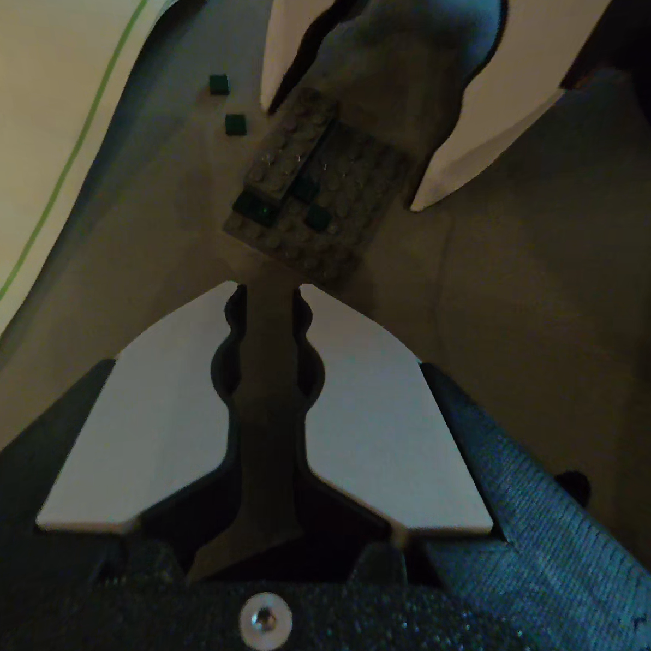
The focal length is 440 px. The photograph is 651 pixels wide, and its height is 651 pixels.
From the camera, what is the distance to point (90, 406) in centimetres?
7.7

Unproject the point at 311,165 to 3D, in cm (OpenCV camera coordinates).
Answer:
(-0.7, -6.4, 17.3)

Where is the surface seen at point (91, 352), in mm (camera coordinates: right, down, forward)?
(-84, 9, 147)

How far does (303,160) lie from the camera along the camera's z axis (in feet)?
0.531

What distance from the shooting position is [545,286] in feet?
0.575

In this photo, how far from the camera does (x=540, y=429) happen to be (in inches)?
6.38

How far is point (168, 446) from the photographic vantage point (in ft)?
0.237

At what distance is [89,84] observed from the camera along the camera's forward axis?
0.153 metres

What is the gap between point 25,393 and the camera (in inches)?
5.53

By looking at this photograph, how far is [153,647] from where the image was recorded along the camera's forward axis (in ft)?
0.149

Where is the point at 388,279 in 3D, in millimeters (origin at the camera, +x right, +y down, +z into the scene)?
(22, -18, 168)

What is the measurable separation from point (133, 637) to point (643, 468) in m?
0.172

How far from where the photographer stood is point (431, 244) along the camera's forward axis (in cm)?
17.4
